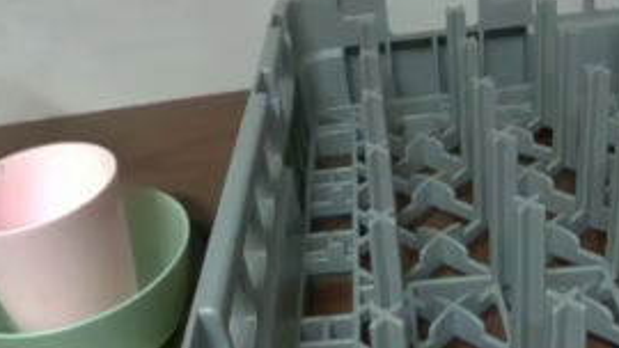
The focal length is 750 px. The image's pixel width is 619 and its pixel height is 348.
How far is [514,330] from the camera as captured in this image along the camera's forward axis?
29.7 cm

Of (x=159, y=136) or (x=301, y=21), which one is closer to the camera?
(x=301, y=21)

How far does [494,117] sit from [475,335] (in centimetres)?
11.8

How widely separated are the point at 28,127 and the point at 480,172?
0.396 m

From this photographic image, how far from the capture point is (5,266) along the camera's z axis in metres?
0.307

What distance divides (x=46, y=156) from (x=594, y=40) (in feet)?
1.165

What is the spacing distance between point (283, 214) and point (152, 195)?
0.271ft

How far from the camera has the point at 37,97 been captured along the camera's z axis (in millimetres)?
630

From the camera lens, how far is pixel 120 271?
0.335 metres

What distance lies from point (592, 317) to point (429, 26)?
0.260 metres

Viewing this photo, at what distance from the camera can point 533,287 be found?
285 mm

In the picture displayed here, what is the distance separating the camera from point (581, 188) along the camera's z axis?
0.400 metres

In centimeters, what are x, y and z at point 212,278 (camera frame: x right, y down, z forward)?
(-3.1, 3.3, 23.5)

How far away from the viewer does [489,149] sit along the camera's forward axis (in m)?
0.367

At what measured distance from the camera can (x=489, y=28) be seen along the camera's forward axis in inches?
19.69

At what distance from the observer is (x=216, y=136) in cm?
55.5

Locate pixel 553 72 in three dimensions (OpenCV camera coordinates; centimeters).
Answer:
(16.7, -6.9, 50.8)

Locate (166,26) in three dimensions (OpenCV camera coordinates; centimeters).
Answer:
(-11.5, -11.8, 60.0)

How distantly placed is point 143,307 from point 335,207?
141 mm
